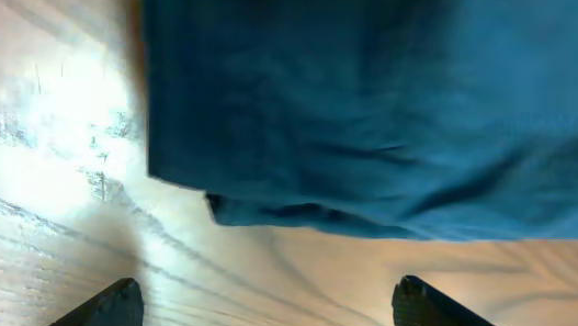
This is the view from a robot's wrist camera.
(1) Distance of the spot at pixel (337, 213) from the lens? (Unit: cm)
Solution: 17.3cm.
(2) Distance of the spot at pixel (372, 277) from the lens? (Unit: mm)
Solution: 220mm.
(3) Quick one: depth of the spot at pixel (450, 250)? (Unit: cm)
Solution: 23.0cm.
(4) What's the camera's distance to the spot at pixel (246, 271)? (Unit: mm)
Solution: 191mm.
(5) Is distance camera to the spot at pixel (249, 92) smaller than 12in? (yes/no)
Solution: Yes.
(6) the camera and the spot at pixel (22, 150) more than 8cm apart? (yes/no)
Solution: Yes.
